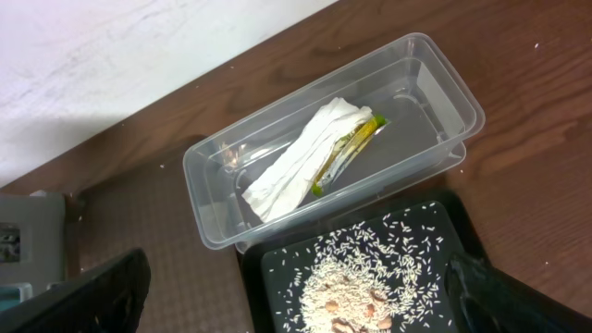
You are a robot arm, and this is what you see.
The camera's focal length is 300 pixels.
whats the distance to the black tray at x=445, y=214 from the gripper fingers
Answer:
32.2 cm
I'm aiming for the white napkin at x=274, y=194: left or right from here?
Answer:
left
Advance the TCP 45 cm along its approach direction: would it remain short of the white napkin at x=274, y=194? Yes or no?
Answer:
no
